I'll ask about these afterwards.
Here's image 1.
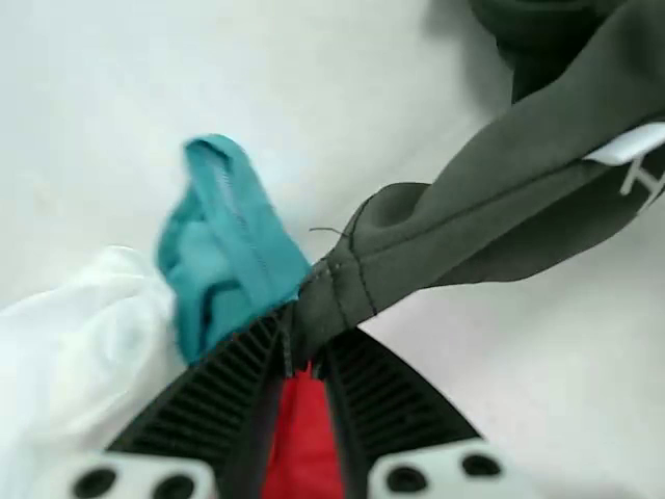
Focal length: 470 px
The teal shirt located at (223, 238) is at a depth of 24.4 centimetres.
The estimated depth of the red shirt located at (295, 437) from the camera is 23.7 centimetres.
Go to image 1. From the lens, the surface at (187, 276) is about 25.0 centimetres away.
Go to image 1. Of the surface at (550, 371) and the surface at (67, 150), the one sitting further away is the surface at (67, 150).
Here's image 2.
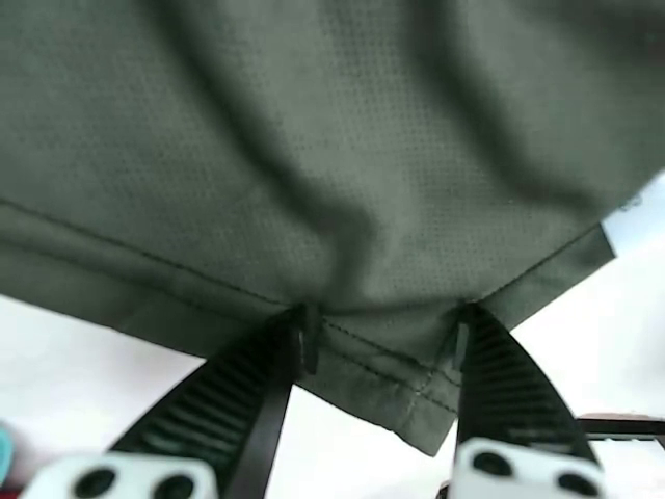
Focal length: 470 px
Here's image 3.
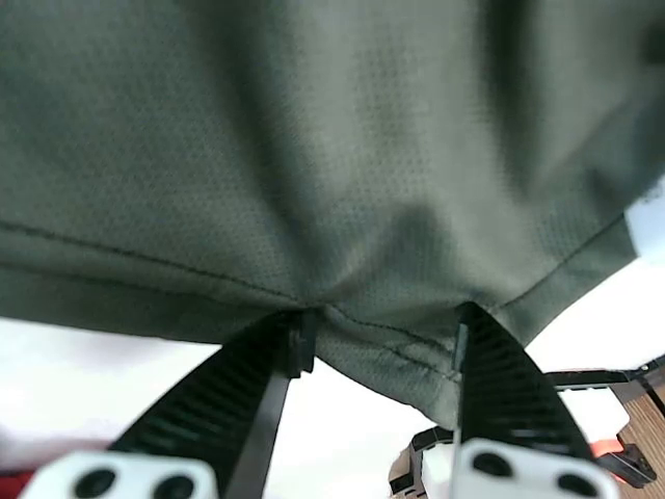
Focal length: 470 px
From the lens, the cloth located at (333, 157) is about 9.4 centimetres away.
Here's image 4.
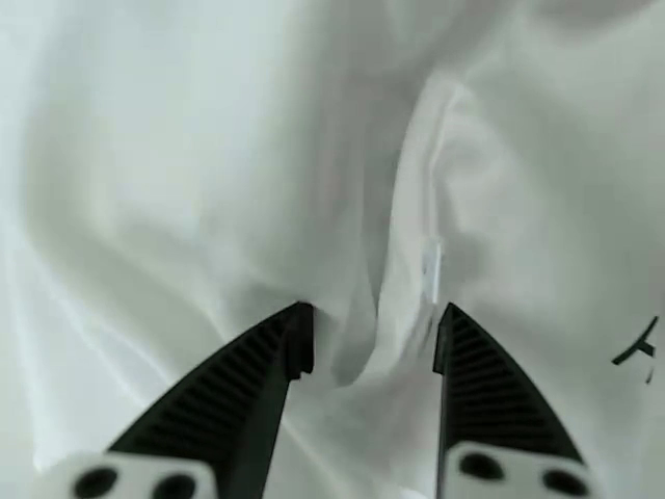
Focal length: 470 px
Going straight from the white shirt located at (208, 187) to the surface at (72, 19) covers 5.6 centimetres.
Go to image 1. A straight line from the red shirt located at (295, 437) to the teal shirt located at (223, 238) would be 10.7 centimetres long.
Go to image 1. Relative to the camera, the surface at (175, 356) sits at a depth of 24.6 centimetres.
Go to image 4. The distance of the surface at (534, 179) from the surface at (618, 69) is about 3.5 centimetres.
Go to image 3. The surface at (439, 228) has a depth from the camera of 11.1 centimetres.
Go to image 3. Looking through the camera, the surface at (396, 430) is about 21.9 centimetres away.
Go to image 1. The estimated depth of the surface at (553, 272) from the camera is 23.7 centimetres.
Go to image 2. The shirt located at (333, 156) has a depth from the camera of 9.7 centimetres.
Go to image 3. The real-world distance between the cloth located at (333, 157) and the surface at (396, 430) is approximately 16.4 centimetres.
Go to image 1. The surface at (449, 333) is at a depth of 25.4 centimetres.
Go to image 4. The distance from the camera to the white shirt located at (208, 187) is 14.0 centimetres.
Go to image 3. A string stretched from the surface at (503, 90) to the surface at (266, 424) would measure 8.6 centimetres.
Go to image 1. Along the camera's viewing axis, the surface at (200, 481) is 7.1 centimetres out.
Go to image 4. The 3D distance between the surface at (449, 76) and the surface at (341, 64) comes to 2.9 centimetres.
